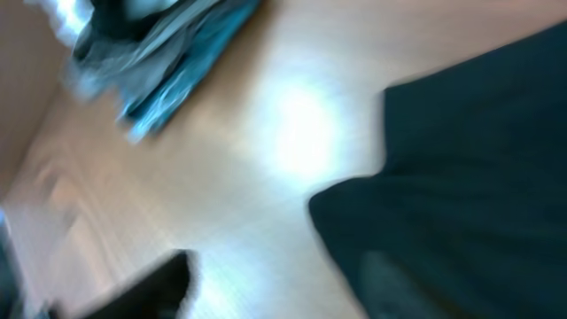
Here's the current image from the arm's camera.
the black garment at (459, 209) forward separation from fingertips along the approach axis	10 centimeters
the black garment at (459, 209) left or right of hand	right
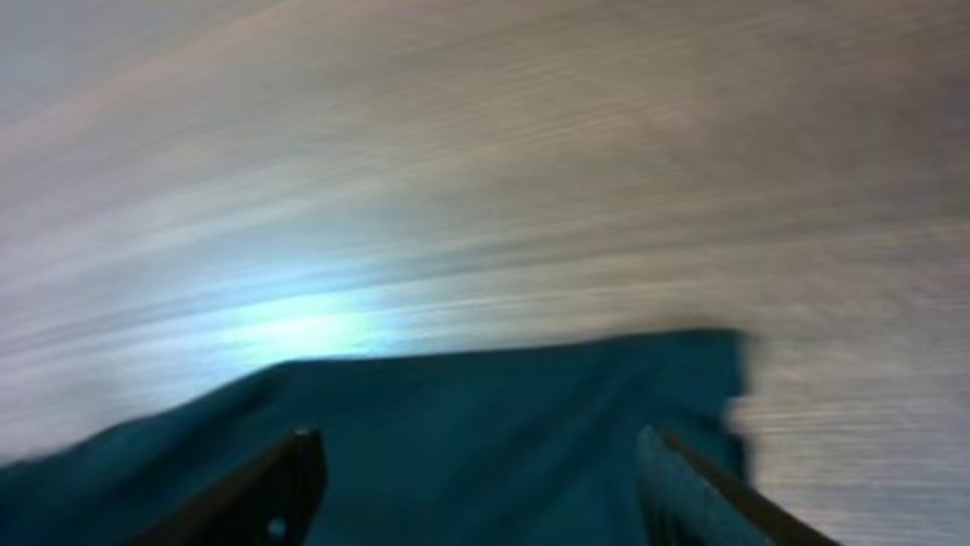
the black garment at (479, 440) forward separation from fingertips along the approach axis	10 centimeters
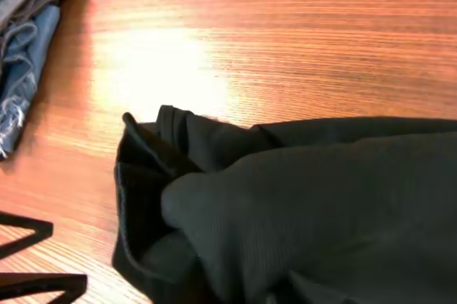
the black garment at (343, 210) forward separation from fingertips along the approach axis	7 centimeters
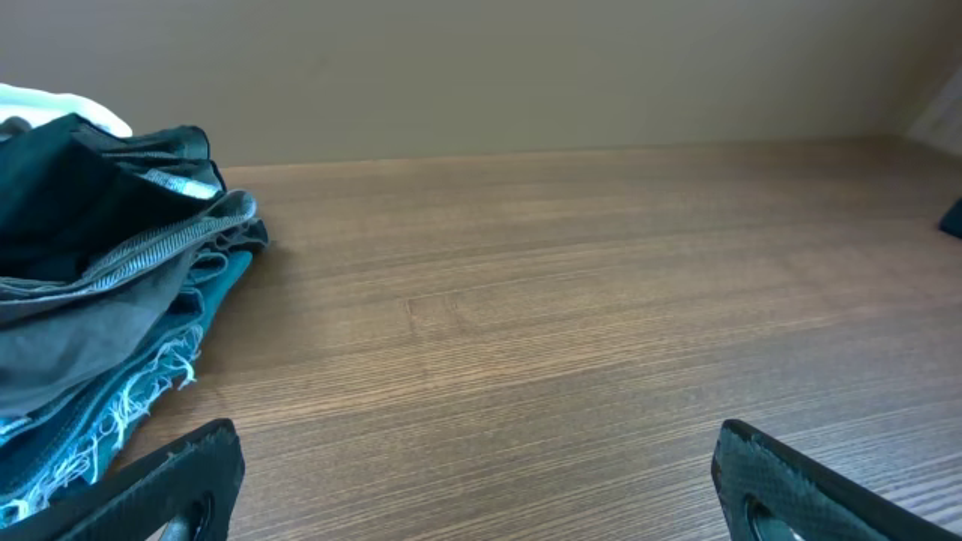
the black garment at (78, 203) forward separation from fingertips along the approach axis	17 centimeters
